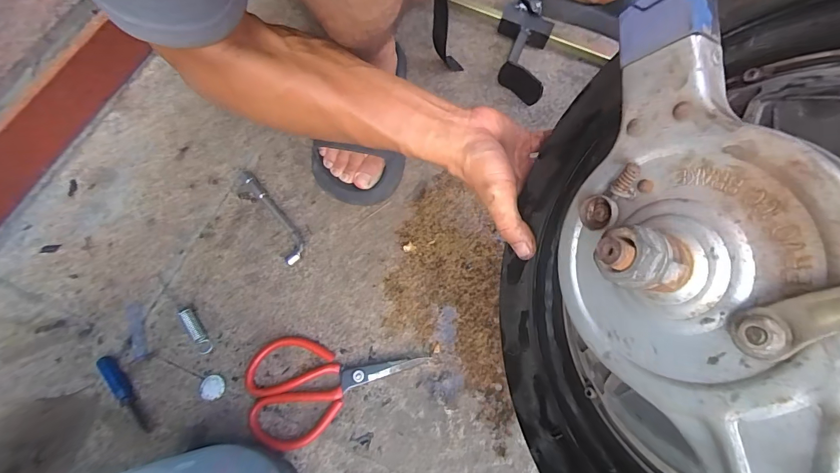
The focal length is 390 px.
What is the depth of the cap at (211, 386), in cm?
41.7
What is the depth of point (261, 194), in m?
0.482
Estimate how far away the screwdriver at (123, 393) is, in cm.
42.1
